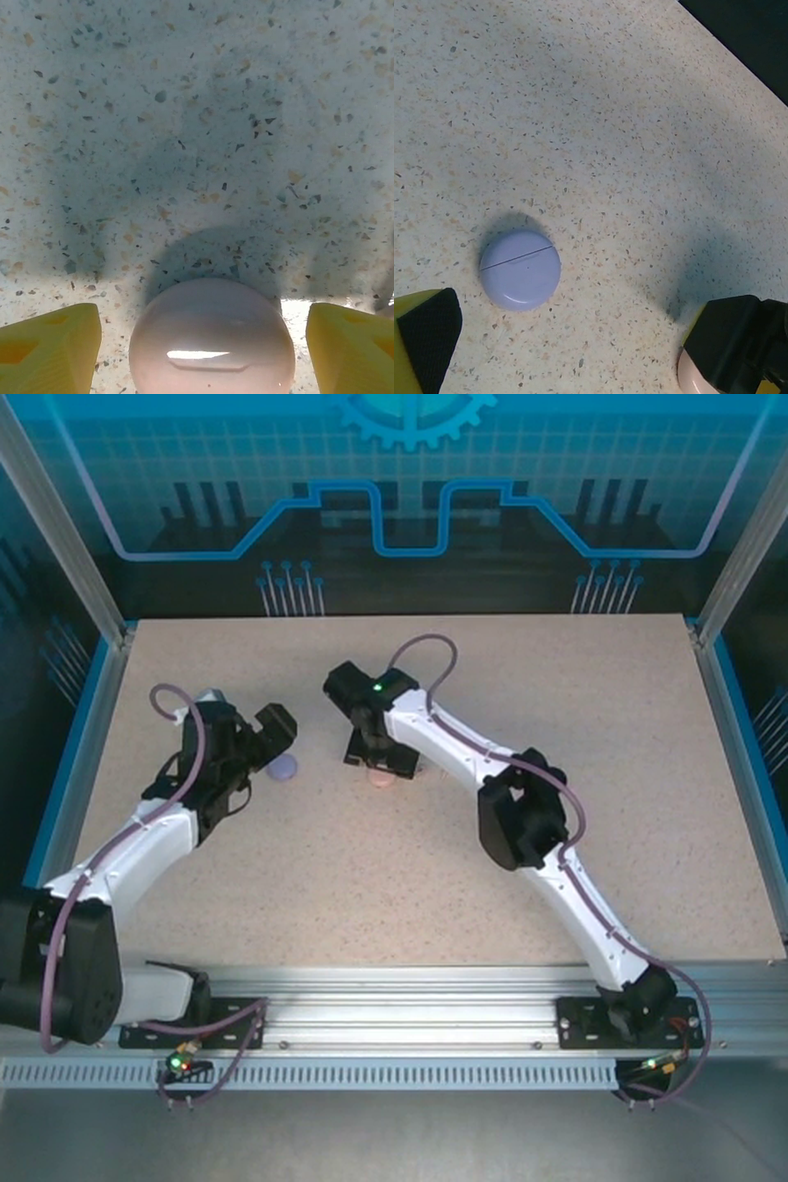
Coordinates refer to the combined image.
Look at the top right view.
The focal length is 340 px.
1. How much is the width of the lilac case near x=520, y=269?
a) 2 centimeters b) 3 centimeters c) 5 centimeters d) 1 centimeter
c) 5 centimeters
